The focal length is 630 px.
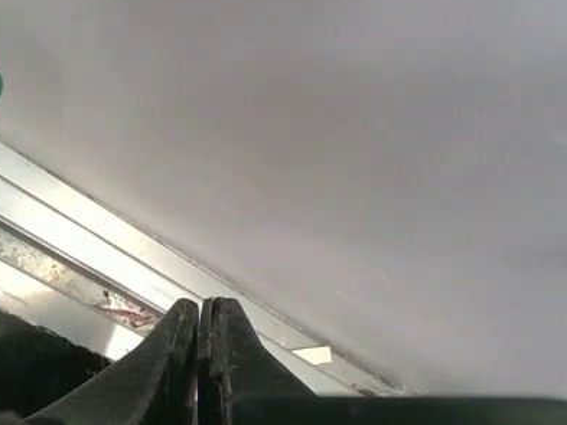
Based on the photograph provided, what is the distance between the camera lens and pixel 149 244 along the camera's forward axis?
0.19 metres

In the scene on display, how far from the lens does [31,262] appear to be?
147mm

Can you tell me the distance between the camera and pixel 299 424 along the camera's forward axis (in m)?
0.03

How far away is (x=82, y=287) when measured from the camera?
15.6 cm

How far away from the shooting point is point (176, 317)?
0.13 metres

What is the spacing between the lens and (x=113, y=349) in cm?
15.3

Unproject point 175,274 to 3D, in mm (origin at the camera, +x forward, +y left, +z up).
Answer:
(189, 33, -19)

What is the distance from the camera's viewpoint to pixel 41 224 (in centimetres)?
15.5

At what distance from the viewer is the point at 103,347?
0.497ft

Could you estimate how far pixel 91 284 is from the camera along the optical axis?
0.16 meters
